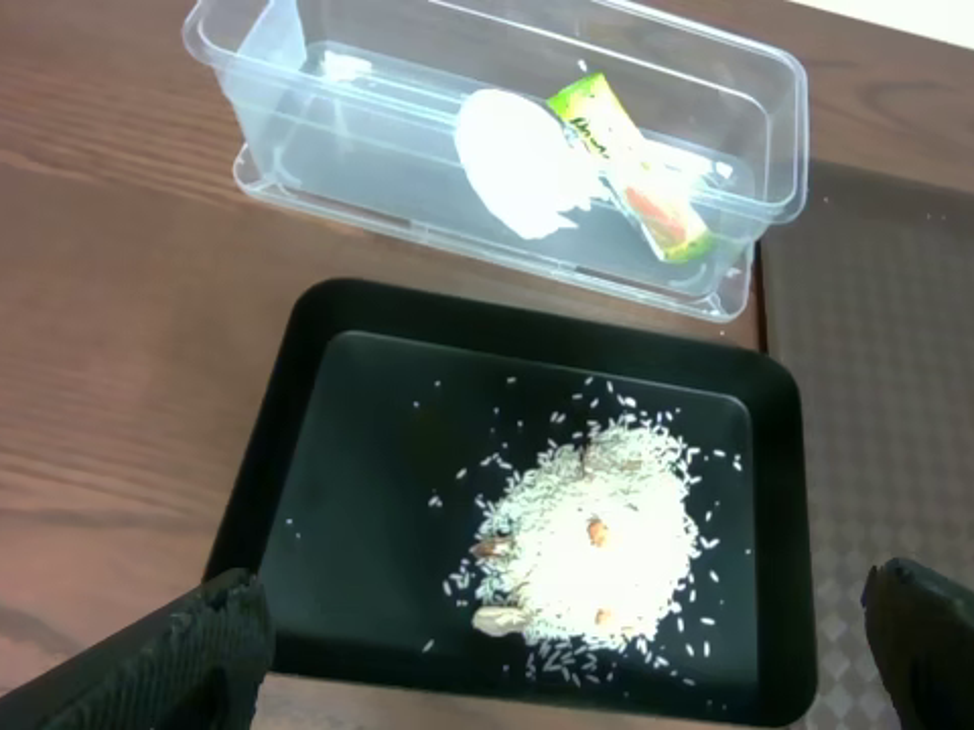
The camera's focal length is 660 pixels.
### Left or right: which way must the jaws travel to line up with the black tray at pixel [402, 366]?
left

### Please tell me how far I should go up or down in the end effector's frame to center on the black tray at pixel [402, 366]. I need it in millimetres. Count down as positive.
89

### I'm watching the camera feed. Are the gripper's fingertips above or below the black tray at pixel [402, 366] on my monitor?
below

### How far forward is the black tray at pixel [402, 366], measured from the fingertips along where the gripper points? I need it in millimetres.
259

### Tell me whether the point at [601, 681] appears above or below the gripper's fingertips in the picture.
below

